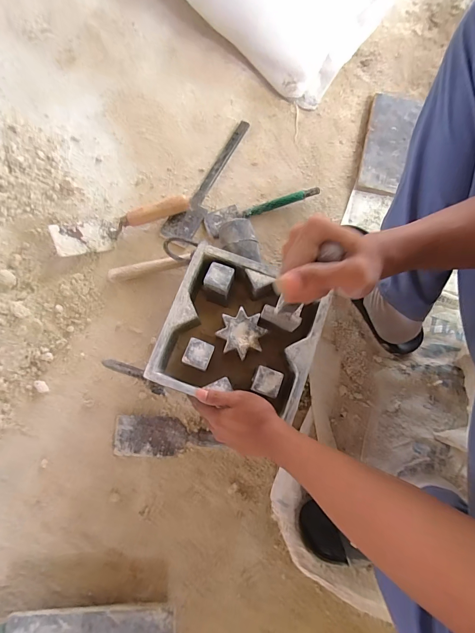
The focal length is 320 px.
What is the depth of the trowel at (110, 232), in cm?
63.0
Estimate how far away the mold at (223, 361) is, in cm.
51.3
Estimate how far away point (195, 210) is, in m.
0.663
